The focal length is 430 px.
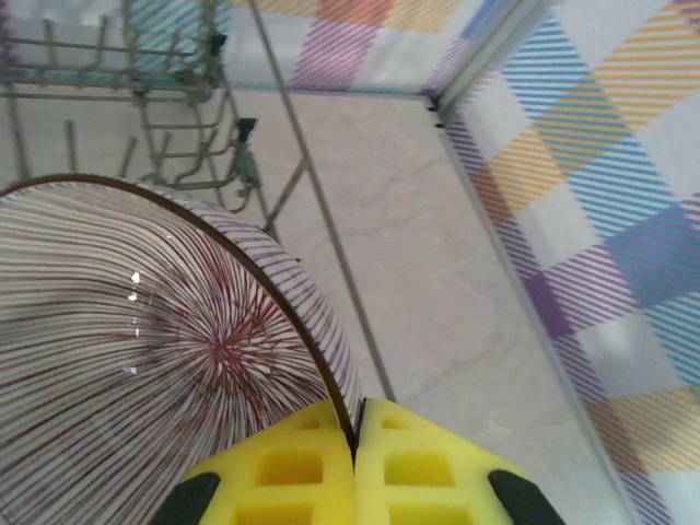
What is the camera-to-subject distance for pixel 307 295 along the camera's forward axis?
3.34 inches

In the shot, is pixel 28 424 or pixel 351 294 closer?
pixel 28 424

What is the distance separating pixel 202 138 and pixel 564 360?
1.696ft

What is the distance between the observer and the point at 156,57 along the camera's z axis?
0.41 metres

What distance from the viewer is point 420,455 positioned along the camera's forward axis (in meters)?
0.07

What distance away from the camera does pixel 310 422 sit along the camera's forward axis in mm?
80

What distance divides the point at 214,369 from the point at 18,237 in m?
0.07

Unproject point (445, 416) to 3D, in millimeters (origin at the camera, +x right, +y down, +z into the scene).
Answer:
(95, 143, 403)

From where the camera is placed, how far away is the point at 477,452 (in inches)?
2.69

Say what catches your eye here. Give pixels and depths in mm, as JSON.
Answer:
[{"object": "red-striped ceramic bowl", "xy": [131, 361], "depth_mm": 138}]

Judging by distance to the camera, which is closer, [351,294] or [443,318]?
[351,294]

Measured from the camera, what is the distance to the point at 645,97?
44.3 cm

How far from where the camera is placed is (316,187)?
444mm

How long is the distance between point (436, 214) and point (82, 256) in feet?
1.43

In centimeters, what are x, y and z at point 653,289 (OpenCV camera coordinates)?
(33.8, 2.8, 46.6)

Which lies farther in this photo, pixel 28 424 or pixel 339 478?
pixel 28 424

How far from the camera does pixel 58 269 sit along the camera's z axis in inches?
4.73

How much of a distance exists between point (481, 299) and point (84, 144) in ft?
1.38
